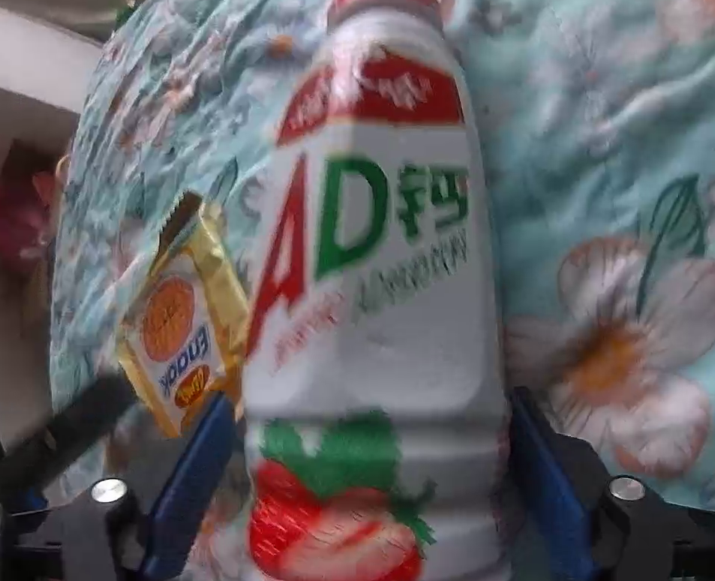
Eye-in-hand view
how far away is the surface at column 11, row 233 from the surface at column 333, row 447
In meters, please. ~1.240 meters
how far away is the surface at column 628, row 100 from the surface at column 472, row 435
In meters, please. ~0.081 meters
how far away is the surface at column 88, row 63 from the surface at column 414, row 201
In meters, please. ~1.329 meters
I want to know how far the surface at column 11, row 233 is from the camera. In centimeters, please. Its depth is about 93.1 centimeters.
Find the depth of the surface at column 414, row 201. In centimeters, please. Approximately 8.8 centimeters.
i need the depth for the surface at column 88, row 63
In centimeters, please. I'd estimate 100.1 centimeters.
